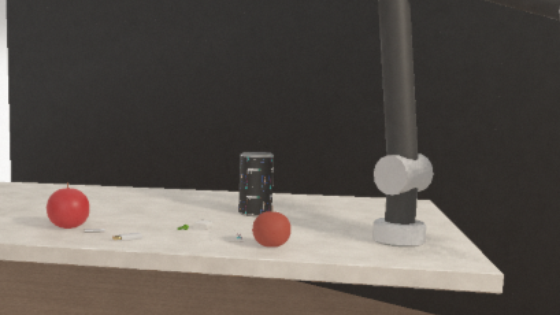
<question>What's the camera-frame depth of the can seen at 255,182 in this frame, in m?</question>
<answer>1.42 m</answer>
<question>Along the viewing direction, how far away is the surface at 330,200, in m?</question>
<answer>1.66 m</answer>
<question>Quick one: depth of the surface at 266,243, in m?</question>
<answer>1.15 m</answer>
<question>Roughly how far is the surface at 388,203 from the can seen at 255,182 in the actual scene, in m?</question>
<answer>0.29 m</answer>
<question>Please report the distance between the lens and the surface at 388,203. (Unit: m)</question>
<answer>1.24 m</answer>
